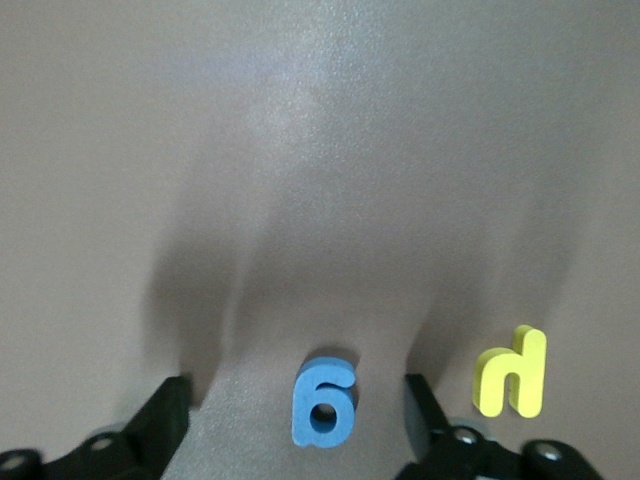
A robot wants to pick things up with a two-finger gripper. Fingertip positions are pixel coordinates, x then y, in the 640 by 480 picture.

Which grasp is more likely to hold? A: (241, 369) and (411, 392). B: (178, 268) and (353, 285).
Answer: A

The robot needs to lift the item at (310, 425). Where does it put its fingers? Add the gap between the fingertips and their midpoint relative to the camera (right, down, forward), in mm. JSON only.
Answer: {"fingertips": [[266, 396], [381, 399]], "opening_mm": 44, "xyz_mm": [1, 60, 148]}

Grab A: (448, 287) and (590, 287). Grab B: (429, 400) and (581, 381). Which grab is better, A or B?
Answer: B

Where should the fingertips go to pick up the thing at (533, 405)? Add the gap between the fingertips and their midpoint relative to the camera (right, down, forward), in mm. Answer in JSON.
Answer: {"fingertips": [[446, 367], [563, 368]], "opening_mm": 45, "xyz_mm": [70, 48, 146]}

